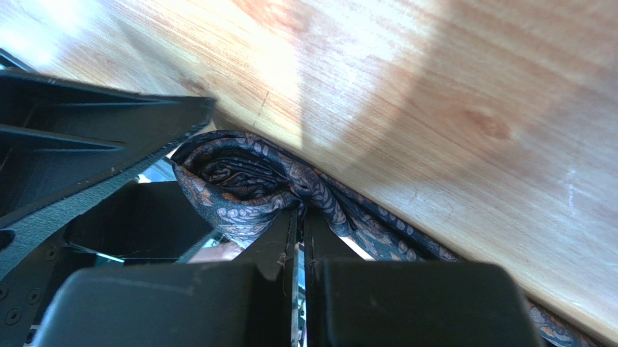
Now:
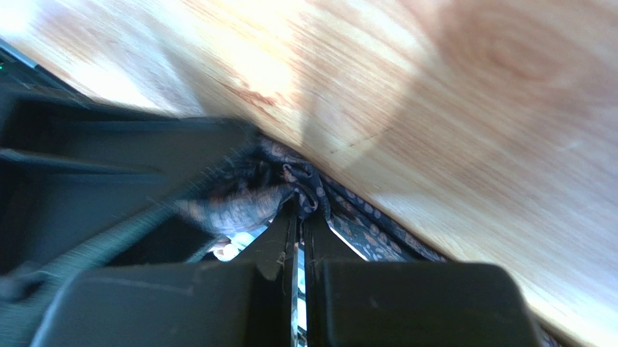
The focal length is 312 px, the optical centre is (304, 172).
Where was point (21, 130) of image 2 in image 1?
moved
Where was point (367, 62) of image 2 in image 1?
[229, 38]
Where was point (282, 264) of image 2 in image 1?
on the gripper
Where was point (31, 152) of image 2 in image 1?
moved
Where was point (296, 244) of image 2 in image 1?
on the gripper
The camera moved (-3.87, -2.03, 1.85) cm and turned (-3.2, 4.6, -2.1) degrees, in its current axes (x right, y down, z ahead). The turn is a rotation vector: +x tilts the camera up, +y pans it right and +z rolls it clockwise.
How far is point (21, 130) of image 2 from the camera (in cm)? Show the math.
Same point in image 1: it moved, so can't triangulate
Depth by eye ≈ 10.4 cm
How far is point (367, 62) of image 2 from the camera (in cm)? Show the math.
Same point in image 1: (229, 38)
Lens distortion: small
Without the rotation = (229, 38) rotated by (3.2, -4.6, 2.1) degrees = (205, 10)
Parallax in x = 205 − 367 = -162 px
Pixels from centre = 205 − 304 = -99 px
Depth = (focal length × move right − pixels from centre × move ahead) / parallax = (312 × (-3.87) − (-99) × 1.85) / (-162) = (-1207.44 − (-183.15)) / (-162) = -1024.29 / (-162) = 6.3 cm
